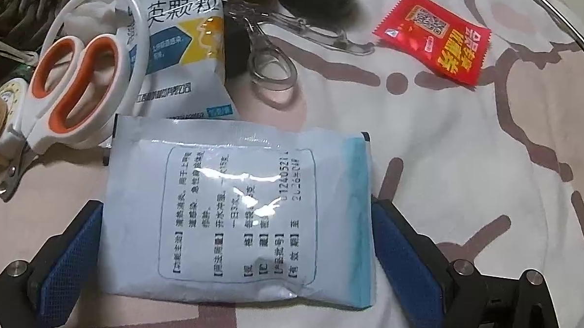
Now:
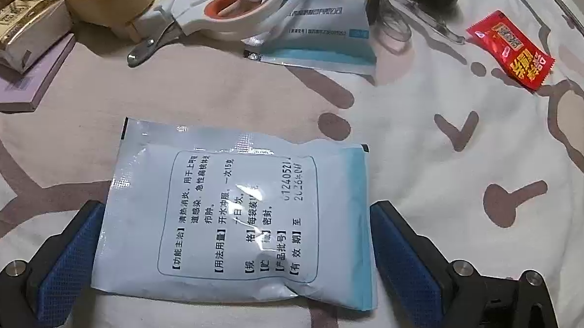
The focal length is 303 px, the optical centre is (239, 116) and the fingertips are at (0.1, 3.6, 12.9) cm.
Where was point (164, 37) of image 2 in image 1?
[23, 161]
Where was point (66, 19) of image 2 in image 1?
out of view
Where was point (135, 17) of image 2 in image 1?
out of view
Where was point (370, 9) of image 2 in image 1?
[232, 66]
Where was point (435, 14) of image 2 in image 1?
[330, 25]
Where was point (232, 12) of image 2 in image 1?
[78, 114]
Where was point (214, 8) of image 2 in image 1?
[58, 116]
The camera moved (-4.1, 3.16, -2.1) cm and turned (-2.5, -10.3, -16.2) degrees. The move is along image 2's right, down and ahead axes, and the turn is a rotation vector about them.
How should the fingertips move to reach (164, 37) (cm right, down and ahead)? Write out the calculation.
Match in image 1: (23, 161)
Lens distortion: too large to triangulate
Depth by eye ≈ 15.3 cm
Right of the camera ≈ -4.0 cm
Down from the camera ≈ -4.2 cm
Offset = (right, down, depth) - fingertips = (-4.0, -4.2, 15.3) - (0.1, 3.6, 12.9) = (-4.1, -7.8, 2.4) cm
If I closed now, would that point be between the fingertips? no
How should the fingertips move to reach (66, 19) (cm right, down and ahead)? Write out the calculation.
Match in image 1: out of view, so can't triangulate
Depth by eye ≈ 16.5 cm
Right of the camera ≈ -11.2 cm
Down from the camera ≈ -6.3 cm
Offset = (right, down, depth) - fingertips = (-11.2, -6.3, 16.5) - (0.1, 3.6, 12.9) = (-11.3, -9.9, 3.6) cm
If I closed now, would that point be between the fingertips? no
